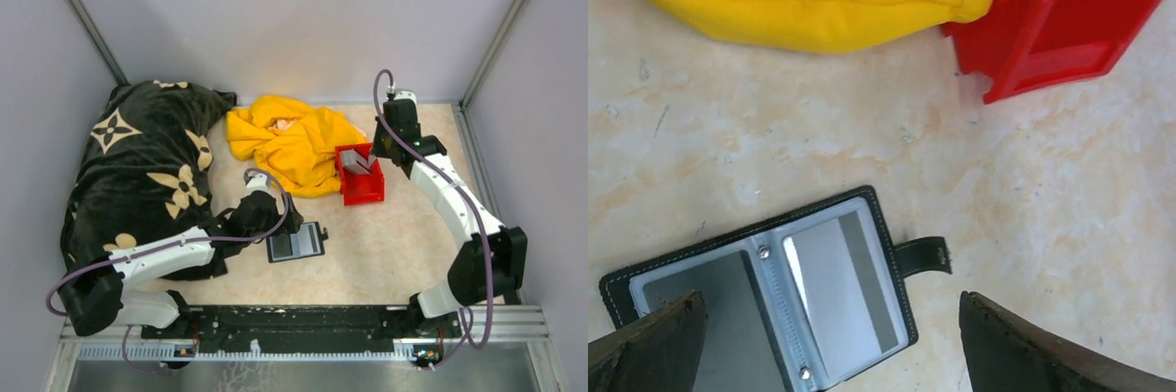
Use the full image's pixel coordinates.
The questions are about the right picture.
Q1. my fingertips and the card holder at 728,308: how far apart? Tell me briefly.
A1. The card holder at 728,308 is 9.2 cm away.

